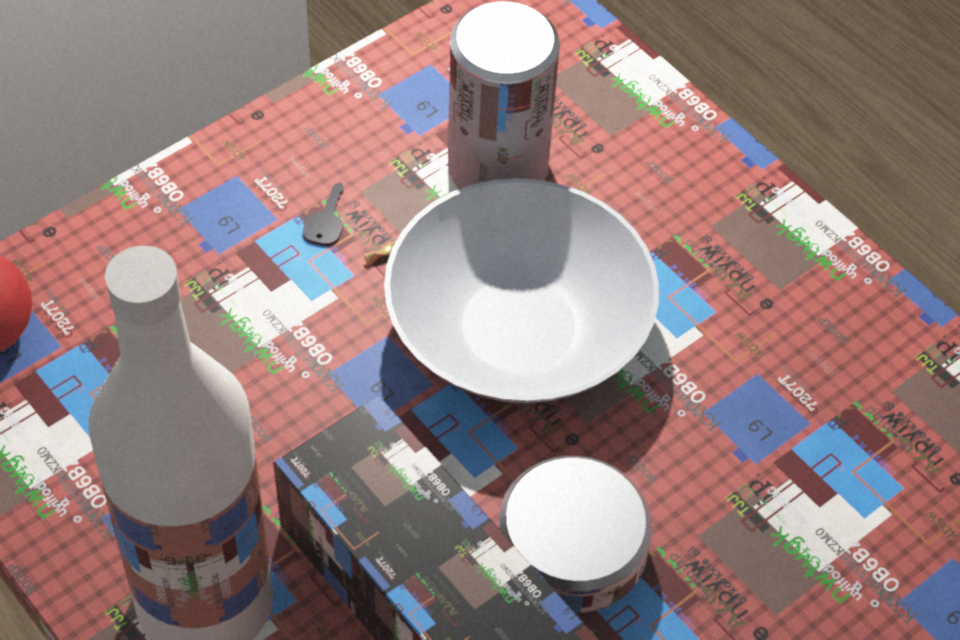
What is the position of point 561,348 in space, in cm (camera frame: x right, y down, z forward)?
(4.9, 1.7, 114.2)

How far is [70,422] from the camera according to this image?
1106 mm

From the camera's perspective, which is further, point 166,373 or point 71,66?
point 71,66

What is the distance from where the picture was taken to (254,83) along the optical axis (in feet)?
5.83

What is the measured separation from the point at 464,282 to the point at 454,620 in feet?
0.89

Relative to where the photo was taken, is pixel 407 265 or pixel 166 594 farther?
pixel 407 265

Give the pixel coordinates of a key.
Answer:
(325, 221)

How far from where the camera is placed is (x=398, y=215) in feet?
3.94

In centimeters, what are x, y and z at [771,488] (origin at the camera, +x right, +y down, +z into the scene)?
(17.0, 9.8, 109.4)

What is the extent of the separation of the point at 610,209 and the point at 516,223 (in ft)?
0.20

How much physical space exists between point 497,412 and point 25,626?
0.96 meters

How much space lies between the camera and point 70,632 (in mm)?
1028

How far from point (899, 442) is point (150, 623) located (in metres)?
0.45

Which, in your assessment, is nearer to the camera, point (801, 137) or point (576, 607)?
point (576, 607)

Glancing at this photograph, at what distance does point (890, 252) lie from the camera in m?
2.23

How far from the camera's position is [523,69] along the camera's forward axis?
3.653 feet

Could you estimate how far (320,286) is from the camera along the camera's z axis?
116.8cm

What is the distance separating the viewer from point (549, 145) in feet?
3.92
